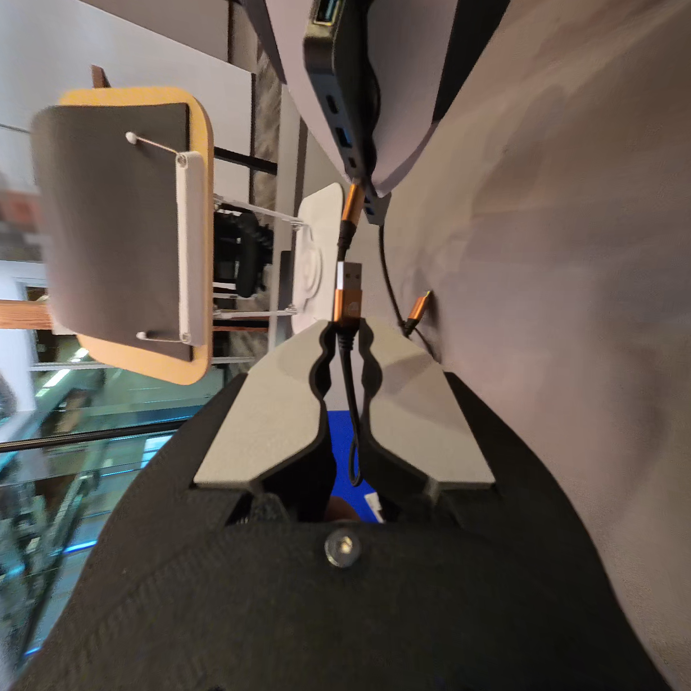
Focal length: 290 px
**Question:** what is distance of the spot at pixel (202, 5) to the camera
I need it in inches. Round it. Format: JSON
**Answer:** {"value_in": 148}

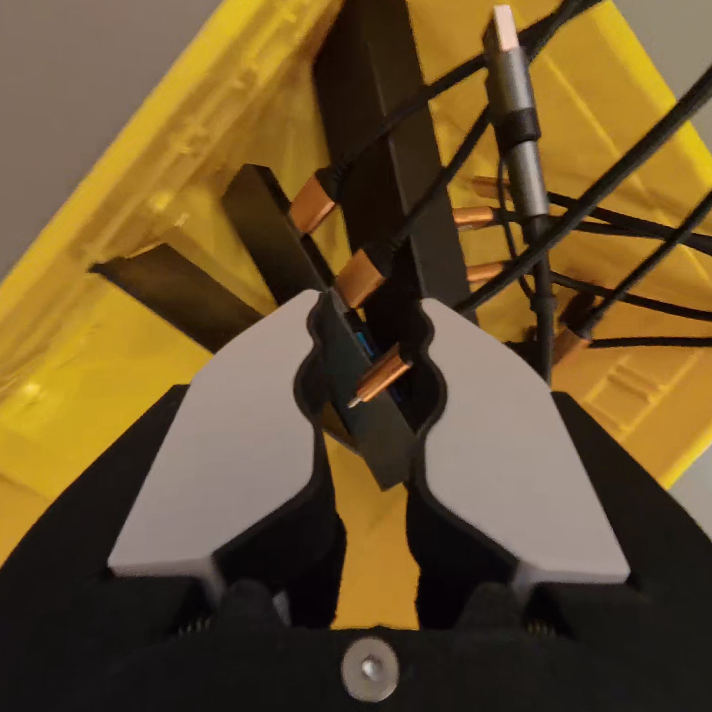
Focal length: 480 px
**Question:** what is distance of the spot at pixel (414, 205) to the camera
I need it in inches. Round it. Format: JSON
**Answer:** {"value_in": 6}

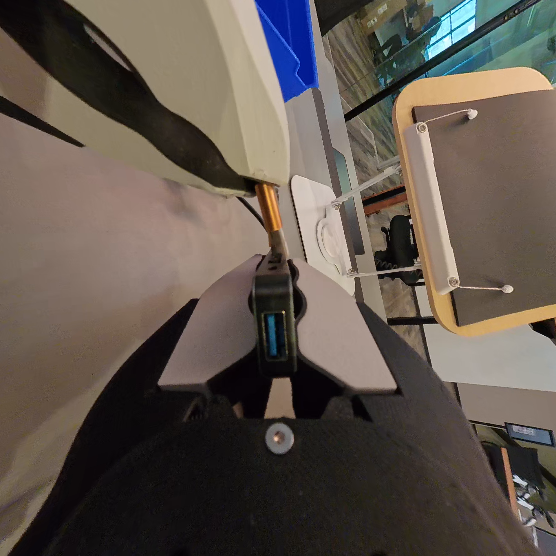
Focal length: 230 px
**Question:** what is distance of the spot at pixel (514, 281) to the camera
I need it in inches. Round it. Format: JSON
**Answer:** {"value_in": 12}

